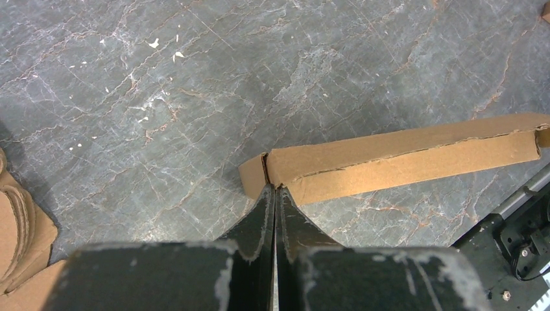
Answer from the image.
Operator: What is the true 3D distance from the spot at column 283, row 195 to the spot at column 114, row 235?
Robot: approximately 20.0 centimeters
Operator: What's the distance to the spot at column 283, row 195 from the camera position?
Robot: approximately 12.3 centimeters
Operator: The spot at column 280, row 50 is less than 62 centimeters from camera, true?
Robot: yep
